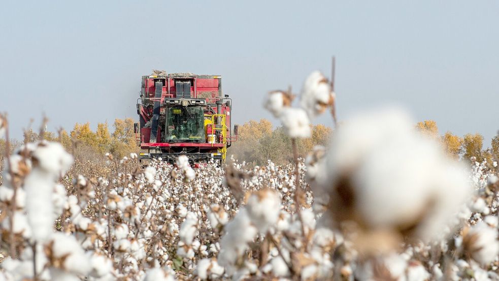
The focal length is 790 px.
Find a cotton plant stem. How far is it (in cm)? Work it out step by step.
Position in the image: (14, 192)
Edges: (5, 118), (13, 257)
Size in the image = √((13 − 5)² + (257 − 118)²) = 139 px
Real size ≈ 25.0 cm
Distance from the camera = focal length × real size / size in the image = 790 × 25.0 / 139 = 142.1 cm
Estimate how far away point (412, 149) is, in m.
1.324
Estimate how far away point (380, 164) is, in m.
1.323
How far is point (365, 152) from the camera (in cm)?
132.5
